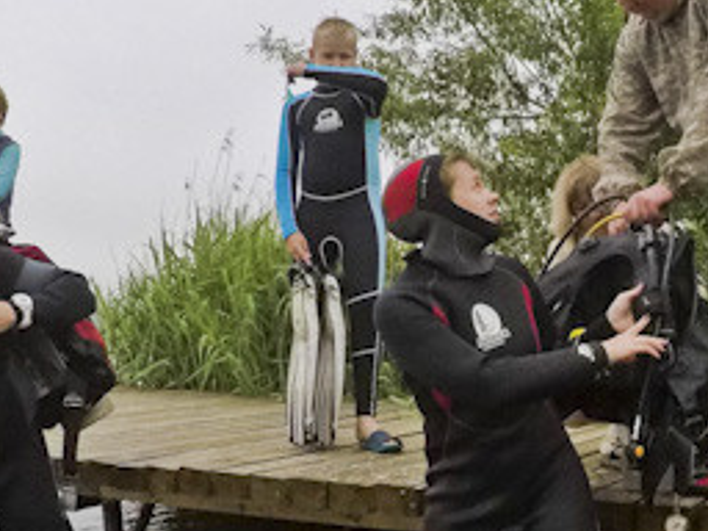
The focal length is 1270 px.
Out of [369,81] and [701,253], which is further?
[701,253]

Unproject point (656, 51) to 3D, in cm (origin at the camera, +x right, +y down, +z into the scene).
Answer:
(103, -74, 436)

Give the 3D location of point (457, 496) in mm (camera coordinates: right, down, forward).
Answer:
(290, 657, 3626)

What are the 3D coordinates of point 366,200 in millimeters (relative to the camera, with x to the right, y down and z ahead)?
(70, -281, 5797)

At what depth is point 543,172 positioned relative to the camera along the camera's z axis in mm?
10675

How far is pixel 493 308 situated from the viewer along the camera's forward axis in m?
3.67

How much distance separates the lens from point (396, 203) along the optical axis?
3.90m

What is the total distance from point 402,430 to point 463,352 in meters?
3.10

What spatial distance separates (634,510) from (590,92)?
265 inches

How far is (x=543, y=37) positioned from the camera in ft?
36.5

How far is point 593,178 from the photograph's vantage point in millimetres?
4747

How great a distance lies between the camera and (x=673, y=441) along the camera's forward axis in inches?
150

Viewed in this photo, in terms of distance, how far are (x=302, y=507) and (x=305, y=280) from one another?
3.48 feet

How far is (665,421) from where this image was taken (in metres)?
3.79

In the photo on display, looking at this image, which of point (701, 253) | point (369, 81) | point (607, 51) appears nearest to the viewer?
point (369, 81)

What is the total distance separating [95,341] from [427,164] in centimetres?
209

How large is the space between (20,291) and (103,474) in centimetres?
132

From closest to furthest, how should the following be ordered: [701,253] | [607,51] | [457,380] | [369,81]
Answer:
1. [457,380]
2. [369,81]
3. [701,253]
4. [607,51]

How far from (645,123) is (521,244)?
5524mm

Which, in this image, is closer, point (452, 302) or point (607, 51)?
point (452, 302)

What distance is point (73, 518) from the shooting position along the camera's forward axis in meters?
11.4

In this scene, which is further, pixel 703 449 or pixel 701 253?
pixel 701 253

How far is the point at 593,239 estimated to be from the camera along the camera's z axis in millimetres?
3973
